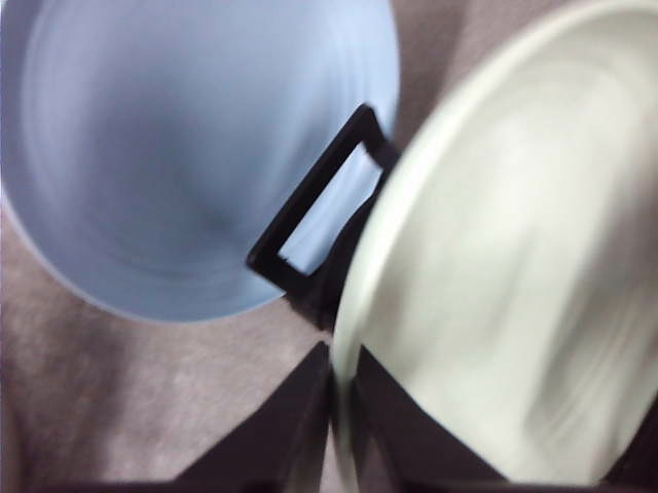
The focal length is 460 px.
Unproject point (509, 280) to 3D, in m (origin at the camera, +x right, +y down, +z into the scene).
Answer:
(0.059, 0.012, 0.160)

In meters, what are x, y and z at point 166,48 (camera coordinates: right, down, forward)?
(-0.072, -0.082, 0.196)

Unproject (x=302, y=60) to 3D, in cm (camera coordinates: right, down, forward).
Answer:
(-1.8, -9.4, 23.7)

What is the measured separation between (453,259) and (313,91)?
0.145m

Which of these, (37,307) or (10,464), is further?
(37,307)

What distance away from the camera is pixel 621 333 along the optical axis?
0.646ft

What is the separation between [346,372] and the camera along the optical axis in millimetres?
103

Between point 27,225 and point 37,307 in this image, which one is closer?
point 27,225

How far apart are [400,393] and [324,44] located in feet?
0.645

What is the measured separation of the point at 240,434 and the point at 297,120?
7.80 inches

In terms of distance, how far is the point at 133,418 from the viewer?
0.978 feet

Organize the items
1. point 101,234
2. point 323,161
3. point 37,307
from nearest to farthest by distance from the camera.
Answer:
point 101,234 < point 323,161 < point 37,307

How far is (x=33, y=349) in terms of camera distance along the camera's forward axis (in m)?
0.336

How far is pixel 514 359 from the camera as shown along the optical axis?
17.2 cm

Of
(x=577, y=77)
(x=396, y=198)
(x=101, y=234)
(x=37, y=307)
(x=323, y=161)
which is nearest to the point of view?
(x=396, y=198)

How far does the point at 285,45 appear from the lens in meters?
0.229

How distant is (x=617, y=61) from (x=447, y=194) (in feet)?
0.221

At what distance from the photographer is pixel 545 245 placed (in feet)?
0.537

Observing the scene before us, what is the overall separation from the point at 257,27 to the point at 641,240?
7.49 inches

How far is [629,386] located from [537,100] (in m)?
0.138

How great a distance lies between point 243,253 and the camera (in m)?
0.259

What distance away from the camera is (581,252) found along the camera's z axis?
174 mm

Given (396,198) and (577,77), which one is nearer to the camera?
(396,198)
